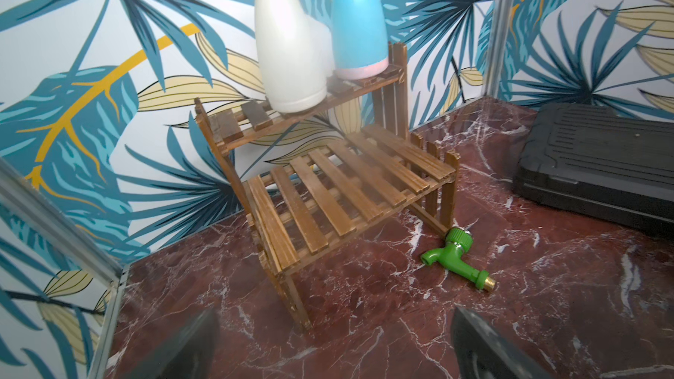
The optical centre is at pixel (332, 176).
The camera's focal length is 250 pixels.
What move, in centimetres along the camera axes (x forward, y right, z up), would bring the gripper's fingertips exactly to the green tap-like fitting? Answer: 31.4, 19.4, -7.1
